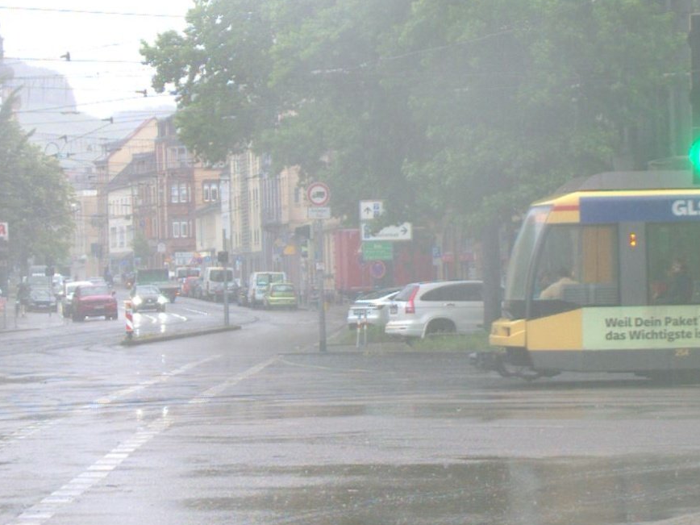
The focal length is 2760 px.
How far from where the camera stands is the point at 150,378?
255 feet

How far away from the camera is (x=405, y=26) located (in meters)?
68.9

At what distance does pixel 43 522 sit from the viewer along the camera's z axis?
19522mm

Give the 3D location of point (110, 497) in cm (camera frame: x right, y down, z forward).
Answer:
(-192, 187, 2212)

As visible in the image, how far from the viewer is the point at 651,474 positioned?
13.0 m

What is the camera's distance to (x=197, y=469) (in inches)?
993

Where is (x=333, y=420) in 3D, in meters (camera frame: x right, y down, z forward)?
(-0.20, 1.84, 32.39)

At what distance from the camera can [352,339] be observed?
77.2 metres

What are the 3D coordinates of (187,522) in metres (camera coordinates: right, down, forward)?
(-1.16, 1.85, 19.69)

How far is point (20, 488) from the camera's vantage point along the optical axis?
76.4 feet

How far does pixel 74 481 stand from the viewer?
24.2 m

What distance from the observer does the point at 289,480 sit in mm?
24027
